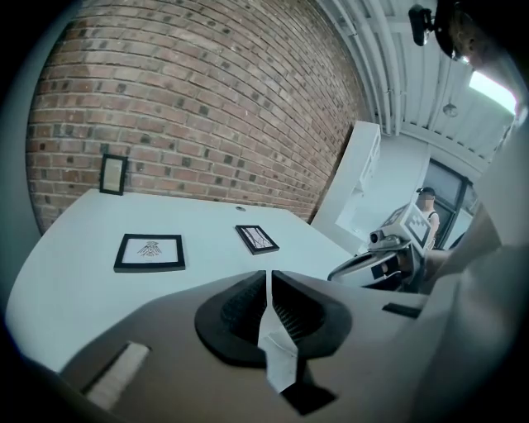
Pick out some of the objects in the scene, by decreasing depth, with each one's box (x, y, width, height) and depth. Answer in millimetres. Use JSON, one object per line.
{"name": "white cabinet", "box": [312, 121, 69, 133], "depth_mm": 1051}
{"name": "black picture frame", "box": [235, 226, 44, 29], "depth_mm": 460}

